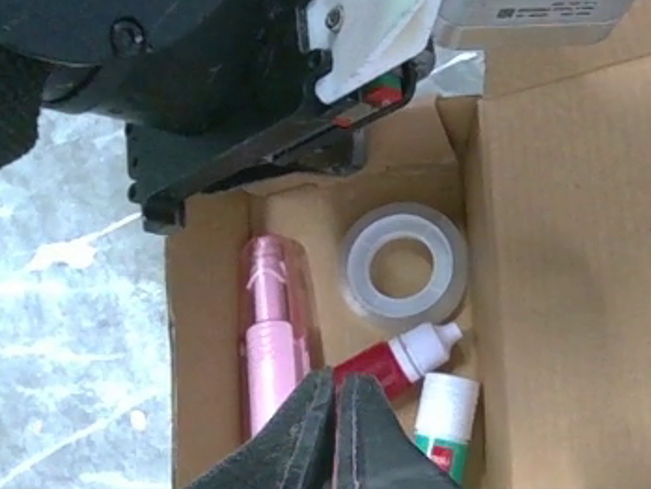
Q1. Looking at this photo, is the surface at (618,198) farther from the camera than the surface at (155,381)?
A1. No.

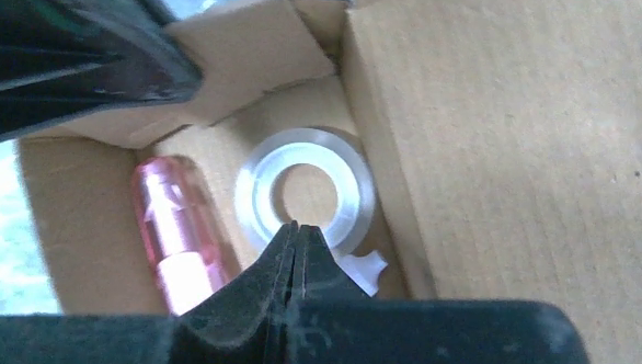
Q2. Looking at this photo, is the surface at (71,127) farther from the camera than the surface at (48,92)?
A2. Yes.

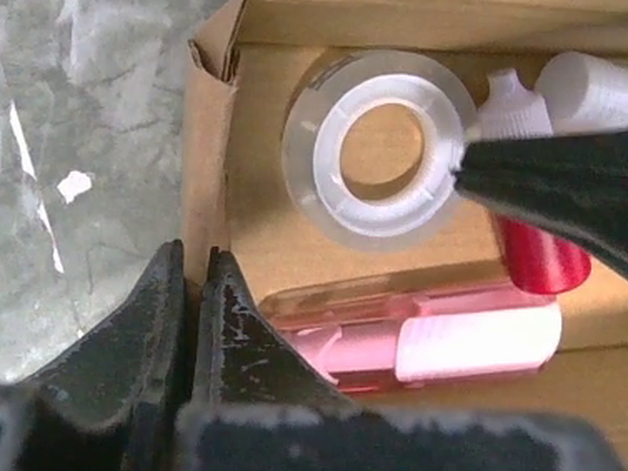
Q3. Looking at this photo, is the surface at (259,355) farther from the camera than the surface at (274,9)?
A3. No.

